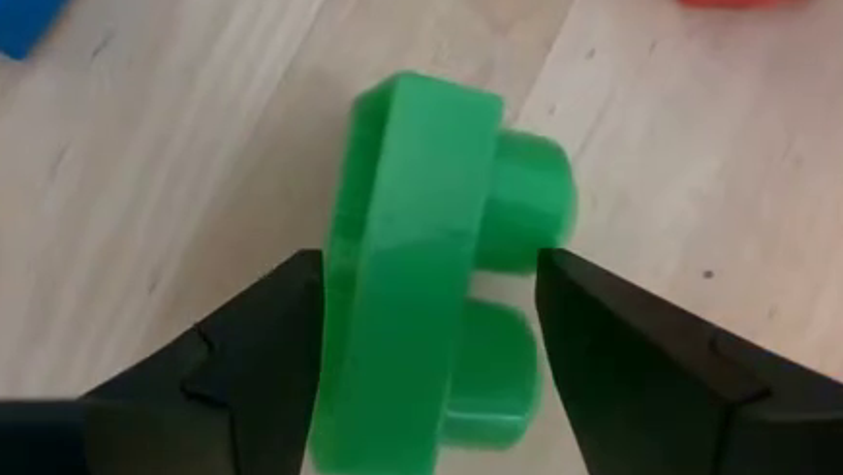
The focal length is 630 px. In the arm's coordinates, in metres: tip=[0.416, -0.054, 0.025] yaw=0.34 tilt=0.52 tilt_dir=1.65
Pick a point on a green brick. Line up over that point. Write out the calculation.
Green brick: pixel (415, 270)
Spot straight below the gripper: (430, 272)
Gap right in the picture ~ -0.006 m
Gap up in the picture ~ 0.001 m
Picture right, in the arm's axes = (cos(yaw), sin(yaw)) = (cos(0.34), sin(0.34)) = (0.943, 0.333)
Picture up, in the arm's axes = (-sin(yaw), cos(yaw)) = (-0.333, 0.943)
Move = gap right * picture right + gap up * picture up = -0.006 * (0.943, 0.333) + 0.001 * (-0.333, 0.943) = (-0.006, -0.001) m
Target = tip + move = (0.416, -0.054) + (-0.006, -0.001) = (0.410, -0.055) m
Length of the move = sqrt((-0.006)**2 + (-0.001)**2) = 0.006 m
Lined up already (within 0.02 m)? 0.006 < 0.02, so yes
